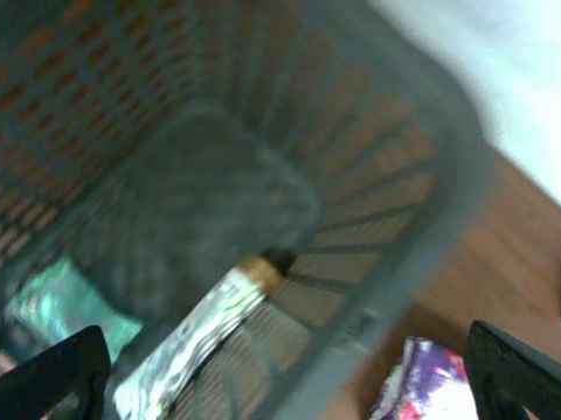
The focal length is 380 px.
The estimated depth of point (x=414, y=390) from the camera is 422 mm.
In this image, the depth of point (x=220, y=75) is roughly 456 mm.
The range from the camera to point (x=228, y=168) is 468 mm.
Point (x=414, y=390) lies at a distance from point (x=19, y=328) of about 436 mm.
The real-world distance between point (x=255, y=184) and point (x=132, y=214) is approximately 147 mm.
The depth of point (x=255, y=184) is 467 mm.
